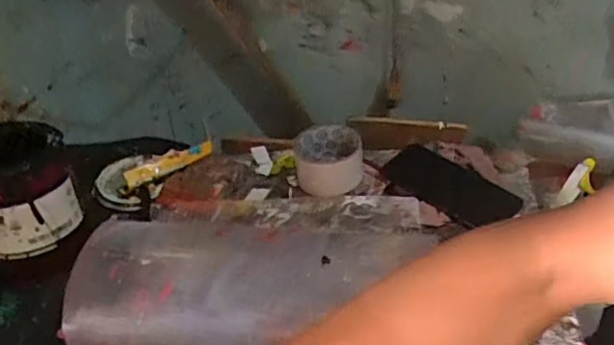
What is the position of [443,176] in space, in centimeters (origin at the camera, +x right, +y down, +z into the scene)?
(17.6, 0.5, 70.4)

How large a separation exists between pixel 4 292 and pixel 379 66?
27.21 inches

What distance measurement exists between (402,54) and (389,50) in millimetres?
25

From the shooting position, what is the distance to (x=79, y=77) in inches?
45.03

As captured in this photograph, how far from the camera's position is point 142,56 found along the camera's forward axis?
1.065m

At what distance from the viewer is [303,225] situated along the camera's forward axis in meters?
0.642

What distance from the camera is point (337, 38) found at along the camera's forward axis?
0.977m

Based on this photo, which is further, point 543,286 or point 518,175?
point 518,175

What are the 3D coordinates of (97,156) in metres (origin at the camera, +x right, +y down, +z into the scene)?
(-0.293, -0.020, 0.821)

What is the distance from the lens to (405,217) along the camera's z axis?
0.625 meters

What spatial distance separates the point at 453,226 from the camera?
0.615 metres

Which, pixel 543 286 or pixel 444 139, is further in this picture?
pixel 444 139

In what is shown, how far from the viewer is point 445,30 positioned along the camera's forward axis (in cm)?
94.3

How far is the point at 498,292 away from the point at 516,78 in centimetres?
80.7

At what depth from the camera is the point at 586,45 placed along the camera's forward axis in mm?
936

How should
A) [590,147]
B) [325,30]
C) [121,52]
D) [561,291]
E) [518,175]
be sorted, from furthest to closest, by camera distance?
1. [121,52]
2. [325,30]
3. [590,147]
4. [518,175]
5. [561,291]

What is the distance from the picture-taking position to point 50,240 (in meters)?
0.580

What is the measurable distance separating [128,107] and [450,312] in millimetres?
985

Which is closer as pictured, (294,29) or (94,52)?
(294,29)

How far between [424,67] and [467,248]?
2.378 feet

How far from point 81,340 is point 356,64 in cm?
71.1

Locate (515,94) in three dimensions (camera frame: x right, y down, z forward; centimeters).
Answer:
(41.2, -15.4, 107.9)

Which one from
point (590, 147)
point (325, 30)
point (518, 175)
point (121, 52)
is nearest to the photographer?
point (518, 175)
